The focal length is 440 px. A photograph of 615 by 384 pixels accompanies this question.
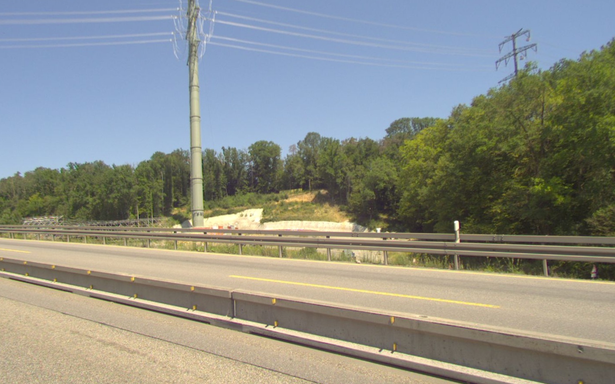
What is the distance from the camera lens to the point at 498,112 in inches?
2142

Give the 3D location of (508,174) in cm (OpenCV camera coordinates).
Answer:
(2744, -222, 6356)

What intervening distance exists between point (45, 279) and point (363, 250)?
8.76m

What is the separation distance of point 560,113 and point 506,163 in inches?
366

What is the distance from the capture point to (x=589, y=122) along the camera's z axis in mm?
47086

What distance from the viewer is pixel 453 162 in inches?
2387

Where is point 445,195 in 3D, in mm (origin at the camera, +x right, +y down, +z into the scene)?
(19986, 651, 66709)

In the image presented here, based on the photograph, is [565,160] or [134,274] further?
[565,160]

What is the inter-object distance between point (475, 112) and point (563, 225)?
53.2ft

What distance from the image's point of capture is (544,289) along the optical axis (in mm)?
8570

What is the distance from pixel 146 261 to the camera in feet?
46.2

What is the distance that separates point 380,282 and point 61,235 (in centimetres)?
2173

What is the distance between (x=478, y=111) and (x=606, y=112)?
14594 mm

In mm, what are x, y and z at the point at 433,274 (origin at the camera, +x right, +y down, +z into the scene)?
(2965, 1925, 10711)

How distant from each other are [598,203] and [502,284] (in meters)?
44.3

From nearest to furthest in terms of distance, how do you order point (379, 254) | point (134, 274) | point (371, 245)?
1. point (134, 274)
2. point (371, 245)
3. point (379, 254)

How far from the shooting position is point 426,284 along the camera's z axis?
919 cm

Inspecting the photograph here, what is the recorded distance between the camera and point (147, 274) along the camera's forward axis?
10.8 meters

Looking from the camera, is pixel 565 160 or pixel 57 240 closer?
pixel 57 240

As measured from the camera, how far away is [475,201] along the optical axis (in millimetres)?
57747

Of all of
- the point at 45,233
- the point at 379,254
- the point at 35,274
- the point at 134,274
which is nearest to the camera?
the point at 35,274

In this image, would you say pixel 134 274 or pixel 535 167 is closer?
pixel 134 274

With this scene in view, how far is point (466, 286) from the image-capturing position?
8.86 metres
